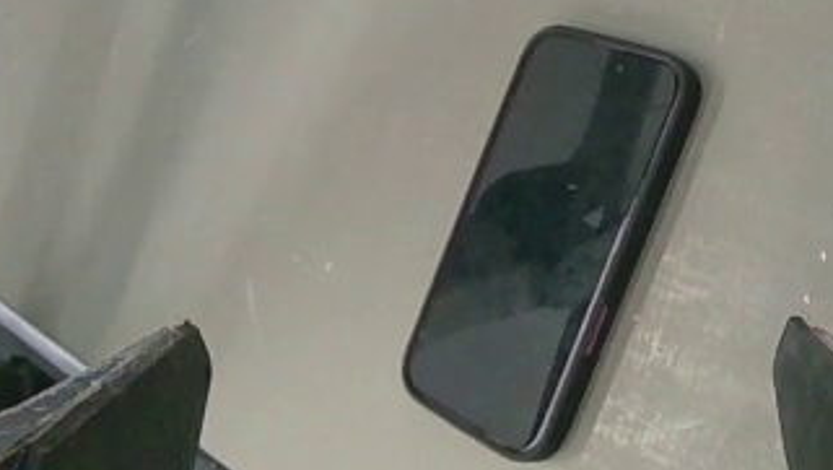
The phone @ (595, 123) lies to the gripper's right.
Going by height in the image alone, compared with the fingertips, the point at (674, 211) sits higher.
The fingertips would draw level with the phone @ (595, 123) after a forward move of 17.4 cm.
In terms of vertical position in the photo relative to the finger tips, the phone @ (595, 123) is further up.
